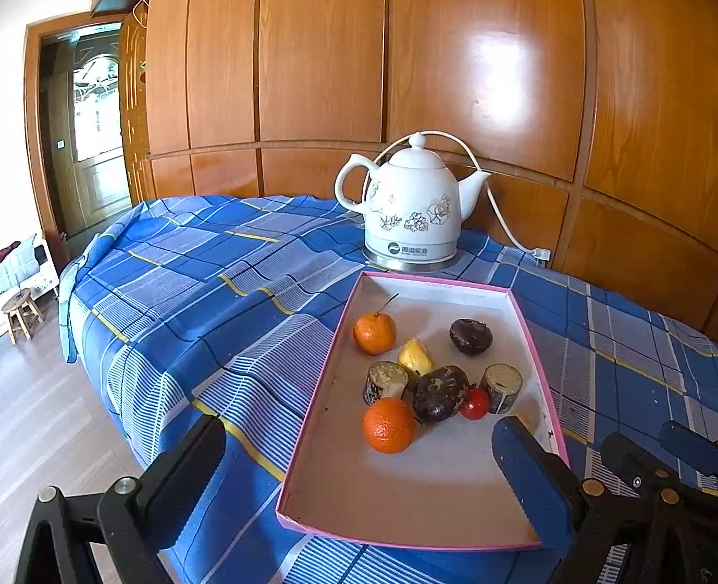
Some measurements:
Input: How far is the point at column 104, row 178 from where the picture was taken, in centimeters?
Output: About 289 cm
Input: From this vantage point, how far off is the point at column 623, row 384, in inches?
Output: About 11 in
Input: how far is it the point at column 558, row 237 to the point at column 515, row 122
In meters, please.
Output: About 0.22 m
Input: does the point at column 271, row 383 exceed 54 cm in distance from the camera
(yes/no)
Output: No
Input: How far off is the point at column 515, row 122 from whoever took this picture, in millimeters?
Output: About 460 mm
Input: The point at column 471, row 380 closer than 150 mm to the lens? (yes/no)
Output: No
